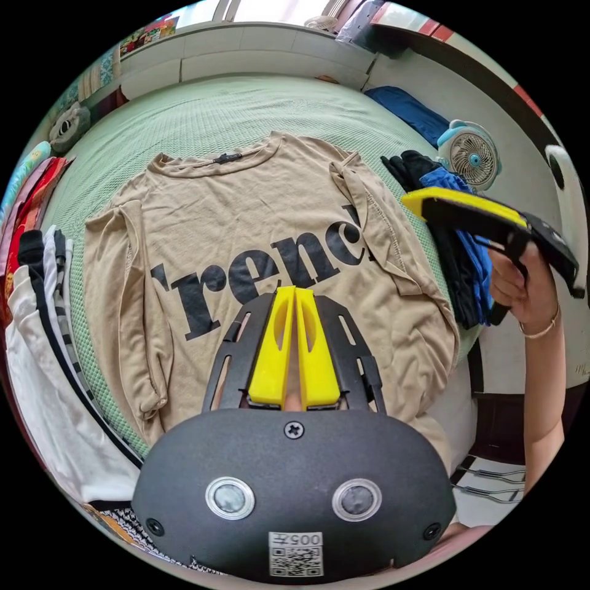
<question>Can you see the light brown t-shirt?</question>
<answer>yes</answer>
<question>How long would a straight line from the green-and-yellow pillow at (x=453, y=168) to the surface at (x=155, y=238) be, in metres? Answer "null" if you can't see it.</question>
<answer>null</answer>
